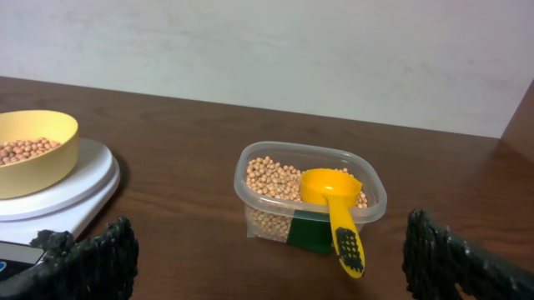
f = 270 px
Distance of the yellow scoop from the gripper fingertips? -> 21.5 cm
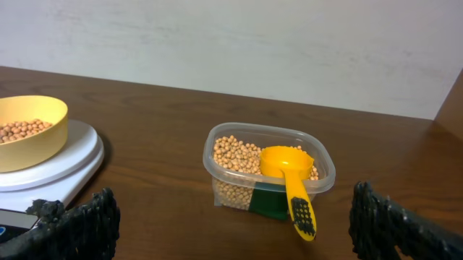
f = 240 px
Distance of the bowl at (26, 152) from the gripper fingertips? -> 26.4 cm
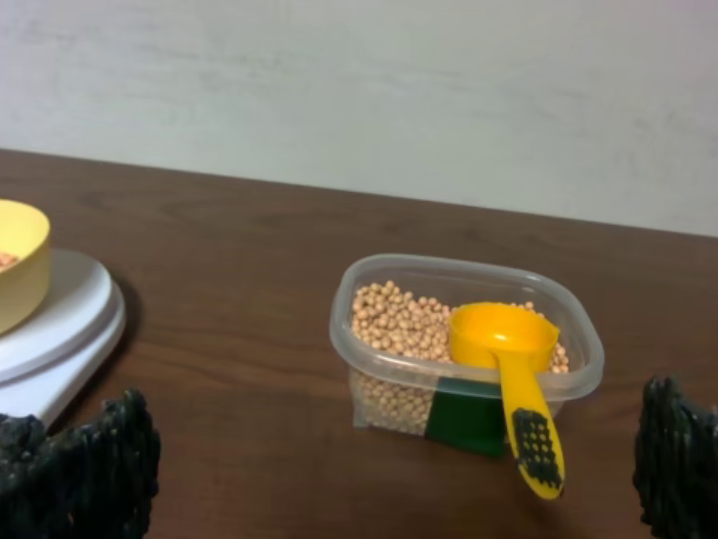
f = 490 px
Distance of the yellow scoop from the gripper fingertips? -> 21.8 cm
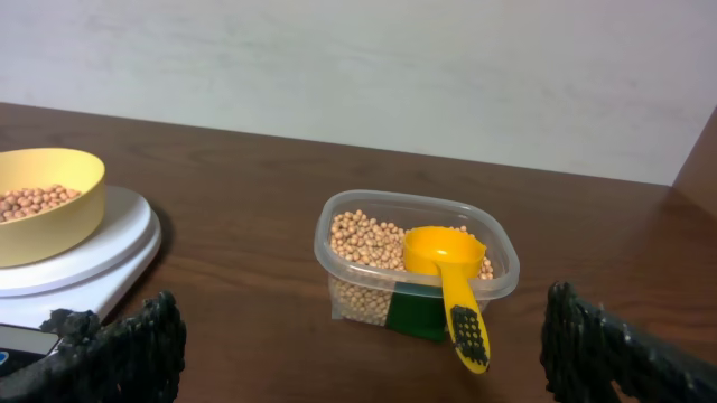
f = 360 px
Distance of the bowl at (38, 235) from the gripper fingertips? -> 26.4 cm
